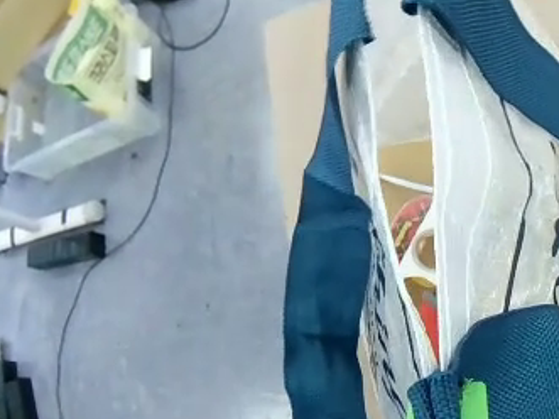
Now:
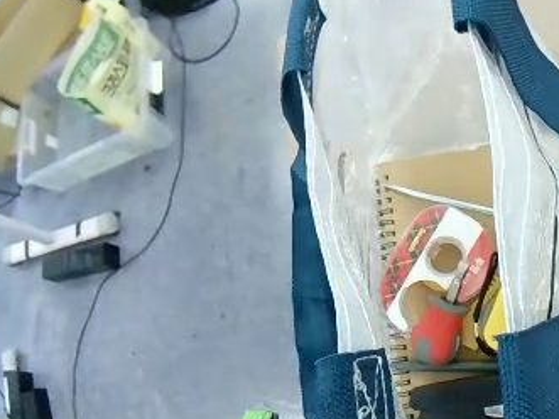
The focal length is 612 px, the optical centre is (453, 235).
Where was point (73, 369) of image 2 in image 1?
[57, 358]
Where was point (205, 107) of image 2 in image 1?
[193, 94]
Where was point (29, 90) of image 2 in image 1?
[17, 76]
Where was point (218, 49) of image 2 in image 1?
[208, 36]
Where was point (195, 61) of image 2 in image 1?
[184, 48]
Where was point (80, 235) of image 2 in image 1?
[65, 223]
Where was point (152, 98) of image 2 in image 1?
[140, 85]
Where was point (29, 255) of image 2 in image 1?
[14, 243]
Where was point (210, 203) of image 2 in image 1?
[197, 192]
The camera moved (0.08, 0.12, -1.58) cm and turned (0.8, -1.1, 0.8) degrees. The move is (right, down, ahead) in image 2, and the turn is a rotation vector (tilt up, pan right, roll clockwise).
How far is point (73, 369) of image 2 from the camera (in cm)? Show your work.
Same point in image 1: (57, 358)
Lens distortion: too large to triangulate
Estimated depth: about 162.9 cm
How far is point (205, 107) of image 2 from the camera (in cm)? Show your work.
Same point in image 1: (193, 94)
Lens distortion: too large to triangulate
Estimated depth: about 166.4 cm
